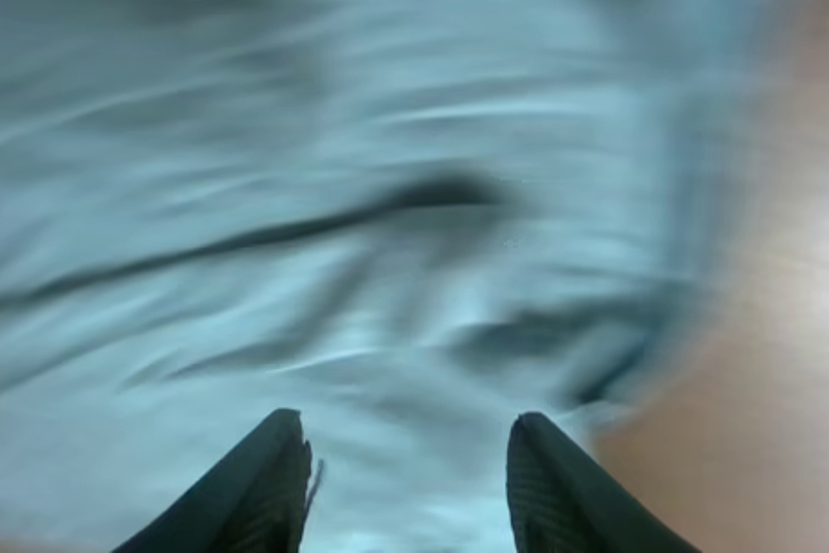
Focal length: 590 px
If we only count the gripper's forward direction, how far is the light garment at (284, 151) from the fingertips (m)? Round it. 0.10
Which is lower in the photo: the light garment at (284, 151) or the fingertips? the fingertips
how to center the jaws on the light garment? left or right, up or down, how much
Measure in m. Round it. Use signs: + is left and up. 0.04, 0.02
